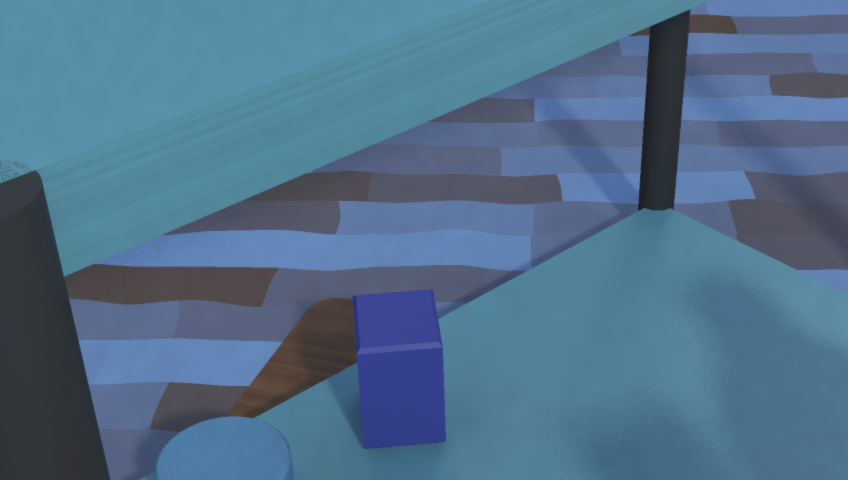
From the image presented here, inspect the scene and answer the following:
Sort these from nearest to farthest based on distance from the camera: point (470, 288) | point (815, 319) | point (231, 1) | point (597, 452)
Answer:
1. point (231, 1)
2. point (597, 452)
3. point (815, 319)
4. point (470, 288)

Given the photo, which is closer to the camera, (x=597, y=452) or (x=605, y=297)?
(x=597, y=452)

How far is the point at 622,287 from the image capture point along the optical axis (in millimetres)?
510

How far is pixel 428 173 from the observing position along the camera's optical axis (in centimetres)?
62.6

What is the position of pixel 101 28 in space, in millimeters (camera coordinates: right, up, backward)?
(-48, 32, -190)

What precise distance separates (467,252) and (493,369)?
10.5 centimetres

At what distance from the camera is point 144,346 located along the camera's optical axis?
51.6 centimetres

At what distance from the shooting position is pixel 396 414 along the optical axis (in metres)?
0.427

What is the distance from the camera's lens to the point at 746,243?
0.564 metres

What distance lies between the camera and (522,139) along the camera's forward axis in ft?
2.138

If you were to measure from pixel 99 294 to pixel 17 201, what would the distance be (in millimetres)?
411

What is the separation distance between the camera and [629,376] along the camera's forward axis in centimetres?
46.3

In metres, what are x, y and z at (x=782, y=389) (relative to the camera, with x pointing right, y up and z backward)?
(0.128, -0.053, -0.454)

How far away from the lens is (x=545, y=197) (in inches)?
23.73

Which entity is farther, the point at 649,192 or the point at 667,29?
the point at 649,192

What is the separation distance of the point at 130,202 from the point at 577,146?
494mm

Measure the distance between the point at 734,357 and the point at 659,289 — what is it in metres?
0.049

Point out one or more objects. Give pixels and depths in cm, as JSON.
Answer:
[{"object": "block", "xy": [399, 368], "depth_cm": 41.6}]
